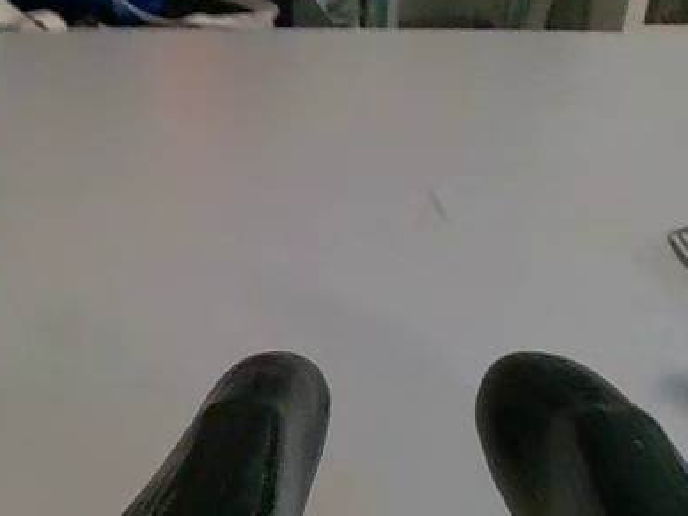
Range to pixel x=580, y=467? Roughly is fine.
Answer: It's about 7 cm away.
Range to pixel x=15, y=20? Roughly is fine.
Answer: It's about 75 cm away.
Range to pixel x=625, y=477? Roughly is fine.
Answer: It's about 7 cm away.
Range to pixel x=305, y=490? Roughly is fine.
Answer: It's about 8 cm away.
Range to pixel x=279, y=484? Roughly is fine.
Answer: It's about 7 cm away.
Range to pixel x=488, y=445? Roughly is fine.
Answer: It's about 10 cm away.
